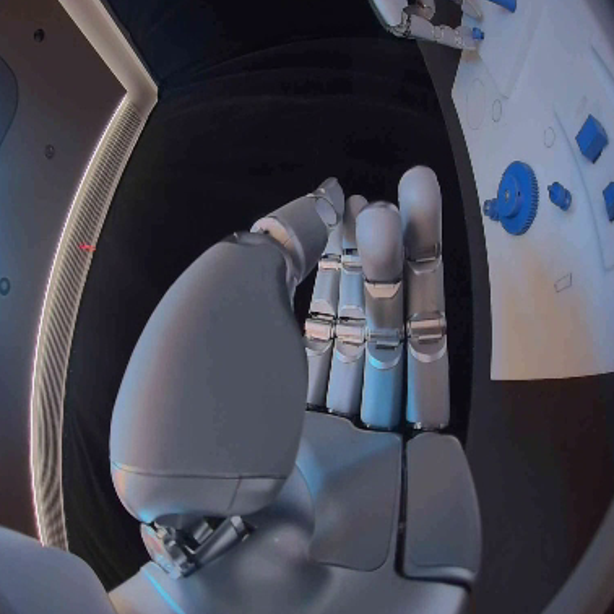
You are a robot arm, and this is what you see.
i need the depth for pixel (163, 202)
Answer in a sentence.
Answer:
Pixel (163, 202) appears at a camera distance of 85.1 centimeters.
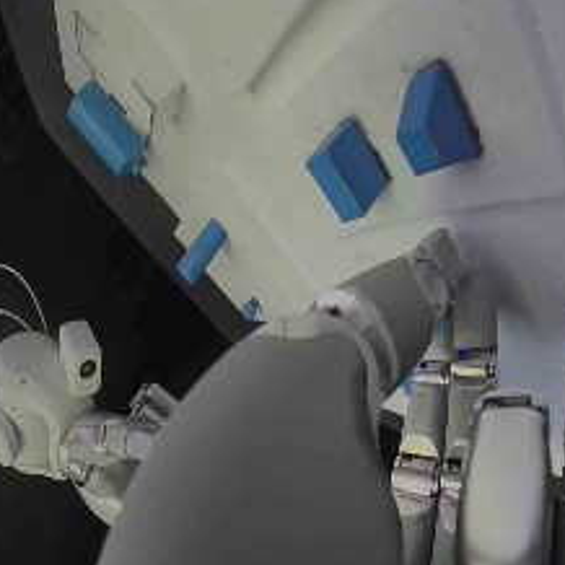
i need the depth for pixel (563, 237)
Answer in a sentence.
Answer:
Pixel (563, 237) appears at a camera distance of 8.6 centimeters.
